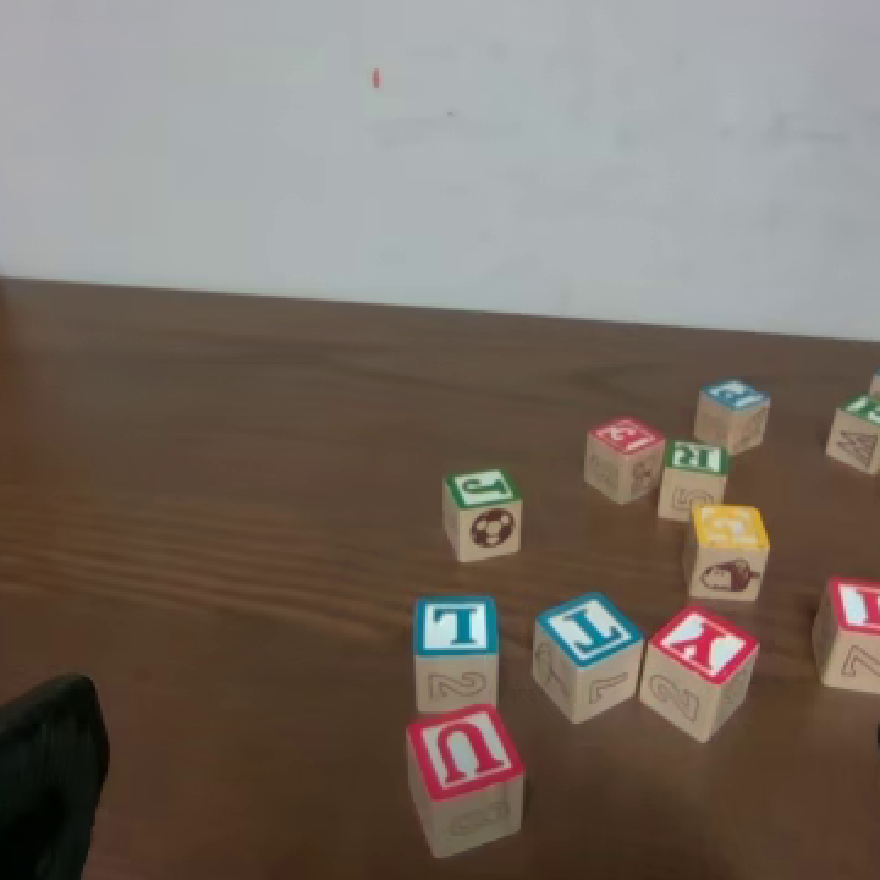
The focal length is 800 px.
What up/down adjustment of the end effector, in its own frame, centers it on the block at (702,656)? down: 12.1 cm
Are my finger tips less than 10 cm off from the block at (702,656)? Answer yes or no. no
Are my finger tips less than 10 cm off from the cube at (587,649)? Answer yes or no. no
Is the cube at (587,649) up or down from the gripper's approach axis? down
